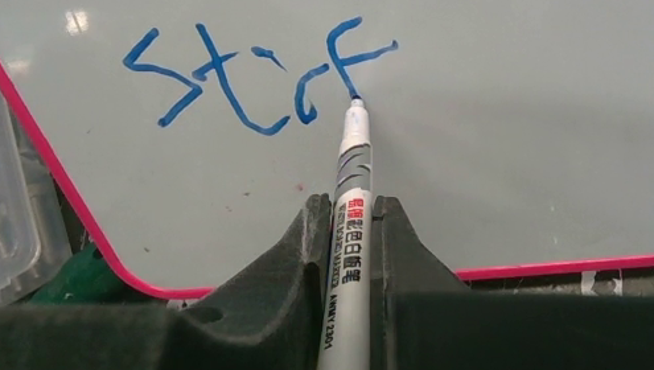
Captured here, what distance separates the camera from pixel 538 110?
189mm

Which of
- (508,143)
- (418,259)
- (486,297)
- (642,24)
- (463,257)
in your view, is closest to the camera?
(486,297)

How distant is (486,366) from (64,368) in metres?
0.02

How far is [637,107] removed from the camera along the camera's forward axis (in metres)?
0.18

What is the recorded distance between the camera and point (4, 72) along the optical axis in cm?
21.5

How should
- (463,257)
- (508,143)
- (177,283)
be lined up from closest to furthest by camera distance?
(508,143), (463,257), (177,283)

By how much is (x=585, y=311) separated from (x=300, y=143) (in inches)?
7.24

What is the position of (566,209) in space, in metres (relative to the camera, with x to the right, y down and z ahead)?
(0.092, 0.009, 0.212)

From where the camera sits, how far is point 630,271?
0.24m

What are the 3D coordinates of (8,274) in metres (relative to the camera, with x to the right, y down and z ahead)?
(-0.151, 0.042, 0.293)

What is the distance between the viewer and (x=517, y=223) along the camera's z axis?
22.0cm

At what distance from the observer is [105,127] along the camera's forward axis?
0.732 feet

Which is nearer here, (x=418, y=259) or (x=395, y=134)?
(x=418, y=259)

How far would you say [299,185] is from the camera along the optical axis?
0.23m

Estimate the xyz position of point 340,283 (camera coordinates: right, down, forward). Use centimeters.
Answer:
(0.3, 1.7, 10.0)

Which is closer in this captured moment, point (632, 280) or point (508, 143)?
point (508, 143)

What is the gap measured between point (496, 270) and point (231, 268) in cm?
11.4

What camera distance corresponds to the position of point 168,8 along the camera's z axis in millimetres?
189

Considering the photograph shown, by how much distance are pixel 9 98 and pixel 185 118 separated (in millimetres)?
66

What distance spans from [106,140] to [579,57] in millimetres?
175

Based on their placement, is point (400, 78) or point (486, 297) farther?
point (400, 78)

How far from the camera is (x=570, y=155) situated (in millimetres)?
198

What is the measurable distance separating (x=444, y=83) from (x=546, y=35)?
3.6 cm
